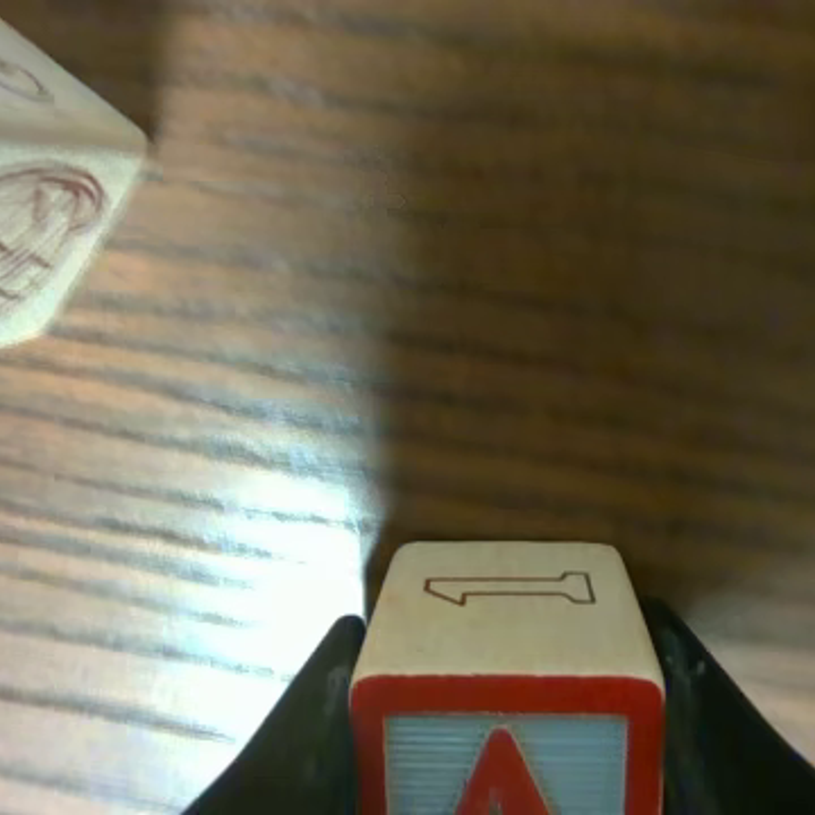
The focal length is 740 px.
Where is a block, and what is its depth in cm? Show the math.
Pixel: (505, 698)
Edge pixels: (354, 678), (662, 678)
Span in pixels = 662 - 354 = 308 px
True span ≈ 3.0 cm
Distance = focal length · true span / span in pixels = 740 · 3.0 / 308 = 7.2 cm
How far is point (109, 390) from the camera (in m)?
0.10
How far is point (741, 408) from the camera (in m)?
0.09
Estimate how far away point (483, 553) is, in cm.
9.4
